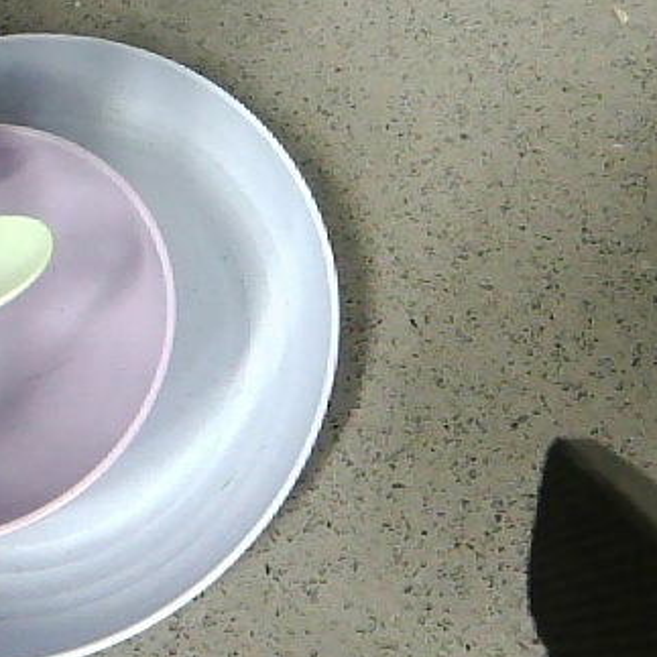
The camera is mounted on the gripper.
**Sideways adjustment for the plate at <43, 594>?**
5.8 centimetres left

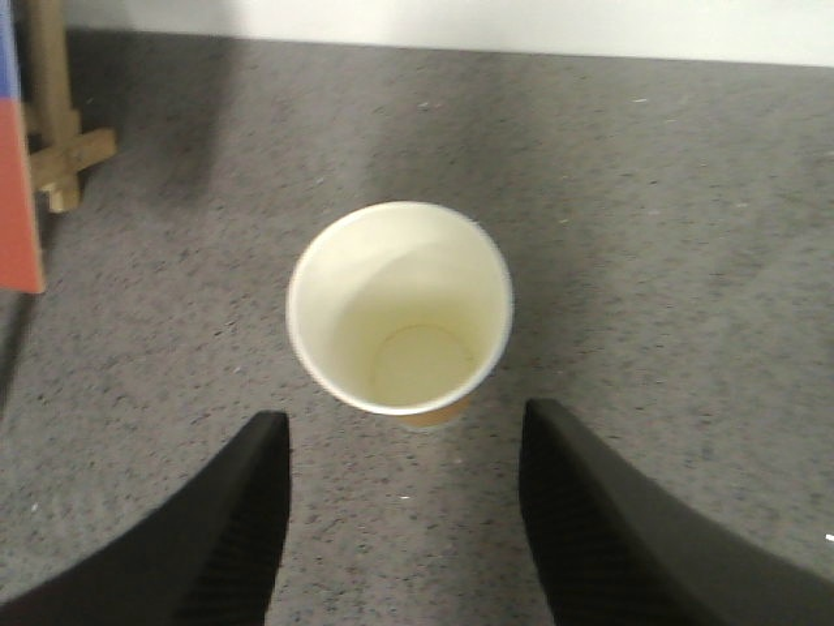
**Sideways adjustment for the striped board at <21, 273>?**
17.4 centimetres left

